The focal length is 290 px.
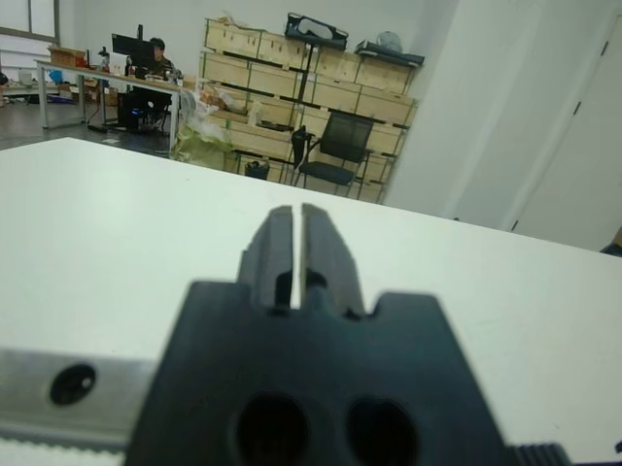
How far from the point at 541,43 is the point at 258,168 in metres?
2.271

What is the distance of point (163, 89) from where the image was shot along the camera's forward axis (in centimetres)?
258.4

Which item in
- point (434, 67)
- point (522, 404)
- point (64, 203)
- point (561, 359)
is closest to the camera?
point (522, 404)

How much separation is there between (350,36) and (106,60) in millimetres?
2383

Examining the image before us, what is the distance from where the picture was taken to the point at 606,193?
5.740 ft

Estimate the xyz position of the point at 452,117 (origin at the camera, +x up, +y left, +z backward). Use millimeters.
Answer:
(936, -1270, -2297)

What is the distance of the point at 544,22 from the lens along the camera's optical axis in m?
1.951

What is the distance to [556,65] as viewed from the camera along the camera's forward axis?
2.038 metres

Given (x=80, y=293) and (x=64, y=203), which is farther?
(x=64, y=203)

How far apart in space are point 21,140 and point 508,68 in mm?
3911

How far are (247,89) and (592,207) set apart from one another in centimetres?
273.2

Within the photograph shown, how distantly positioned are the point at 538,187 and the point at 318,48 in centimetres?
214.4

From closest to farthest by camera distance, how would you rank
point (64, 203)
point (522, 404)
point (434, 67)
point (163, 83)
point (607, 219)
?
point (522, 404), point (64, 203), point (607, 219), point (434, 67), point (163, 83)

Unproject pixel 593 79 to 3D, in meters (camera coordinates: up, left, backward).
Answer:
(1.114, -2.143, -1.951)

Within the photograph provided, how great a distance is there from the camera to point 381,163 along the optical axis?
8.774 ft

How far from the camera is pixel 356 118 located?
2.367m

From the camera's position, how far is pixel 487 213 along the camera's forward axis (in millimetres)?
2525

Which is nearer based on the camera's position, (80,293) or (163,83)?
(80,293)

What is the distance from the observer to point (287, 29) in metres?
2.398

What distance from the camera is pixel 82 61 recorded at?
2737mm

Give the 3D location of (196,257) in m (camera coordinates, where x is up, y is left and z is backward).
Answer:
(-0.025, 0.103, -0.304)

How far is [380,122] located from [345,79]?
495mm
